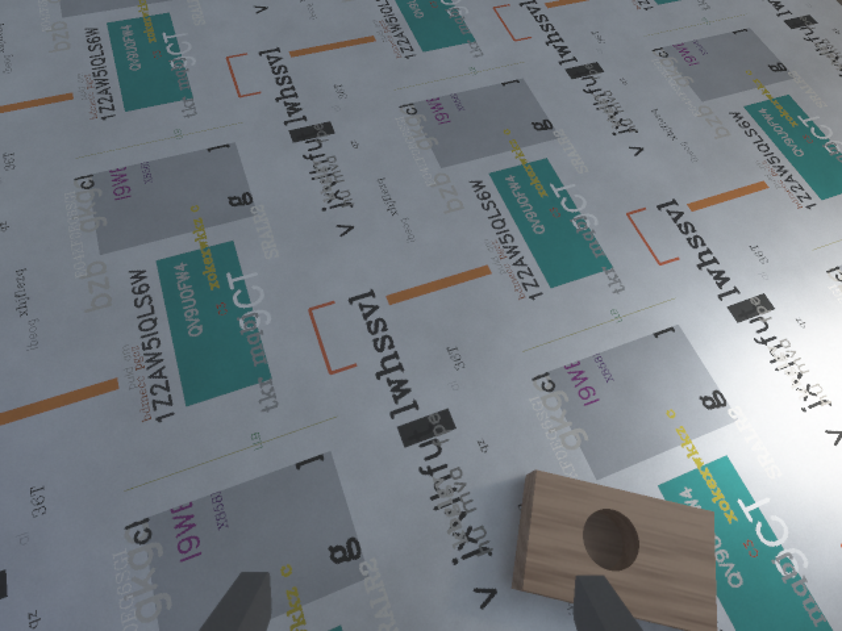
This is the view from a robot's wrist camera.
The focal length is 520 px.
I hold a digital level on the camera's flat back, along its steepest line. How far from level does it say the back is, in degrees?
Approx. 26°

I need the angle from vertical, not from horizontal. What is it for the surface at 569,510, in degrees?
Approx. 90°

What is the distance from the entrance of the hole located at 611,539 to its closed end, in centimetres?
Approx. 1.6 cm

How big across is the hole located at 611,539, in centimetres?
Approx. 2.4 cm

